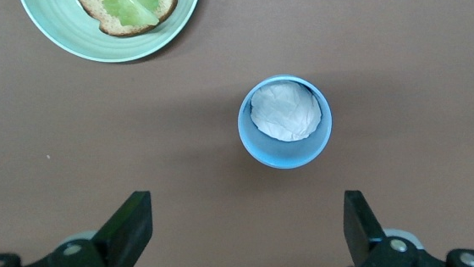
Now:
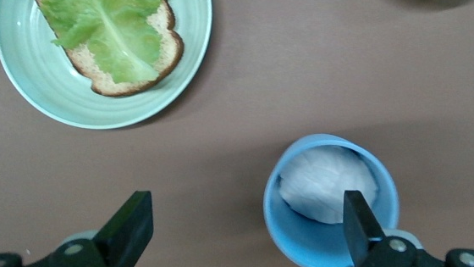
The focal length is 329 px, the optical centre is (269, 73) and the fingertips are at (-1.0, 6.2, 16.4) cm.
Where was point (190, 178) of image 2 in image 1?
[181, 106]
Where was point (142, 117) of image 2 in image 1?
[142, 54]
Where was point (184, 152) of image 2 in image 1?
[176, 85]
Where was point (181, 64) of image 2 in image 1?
[175, 13]
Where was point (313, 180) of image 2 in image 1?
[276, 109]
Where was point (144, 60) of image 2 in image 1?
[147, 8]
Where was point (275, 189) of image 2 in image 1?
[247, 113]
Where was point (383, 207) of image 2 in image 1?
[323, 128]
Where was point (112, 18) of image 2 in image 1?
out of view
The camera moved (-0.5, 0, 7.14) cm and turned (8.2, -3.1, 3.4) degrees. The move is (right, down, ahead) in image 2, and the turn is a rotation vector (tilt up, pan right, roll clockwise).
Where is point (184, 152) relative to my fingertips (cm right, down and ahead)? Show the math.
Same point in image 1: (176, 85)
Lens distortion: small
With the camera's turn undone = (176, 85) rotated by (-8.2, 3.1, -3.4) degrees = (196, 137)
Shift in y = 137 - 152 = -15 px
Pixels from centre = 137 - 73 = 64 px
Depth = (focal length * move down - pixels from centre * move ahead) / shift = (329 * 0 - 64 * 7.14) / (-15) = (0 - 456.96) / (-15) = -456.96 / (-15) = 30.5 cm
Right of the camera = (x - centre x) * depth / focal length = (184 - 269) * 30.5 / 329 = -7.9 cm
Down from the camera = (y - centre y) * depth / focal length = (152 - 73) * 30.5 / 329 = 7.3 cm
Offset = (right, down, depth) - fingertips = (-7.9, 7.3, 30.5) - (-1.0, 6.2, 16.4) = (-6.9, 1.1, 14.1) cm
If I closed now, would that point be between the fingertips? no
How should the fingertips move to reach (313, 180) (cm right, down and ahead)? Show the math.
Same point in image 1: (276, 109)
Lens distortion: small
With the camera's turn undone = (276, 109) rotated by (-8.2, 3.1, -3.4) degrees = (298, 157)
Shift in y = 157 - 180 = -23 px
Pixels from centre = 157 - 73 = 84 px
Depth = (focal length * move down - pixels from centre * move ahead) / shift = (329 * 0 - 84 * 7.14) / (-23) = (0 - 599.76) / (-23) = -599.76 / (-23) = 26.1 cm
Right of the camera = (x - centre x) * depth / focal length = (313 - 269) * 26.1 / 329 = 3.5 cm
Down from the camera = (y - centre y) * depth / focal length = (180 - 73) * 26.1 / 329 = 8.5 cm
Offset = (right, down, depth) - fingertips = (3.5, 8.5, 26.1) - (-1.0, 6.2, 16.4) = (4.5, 2.3, 9.7) cm
If I closed now, would that point be between the fingertips? no
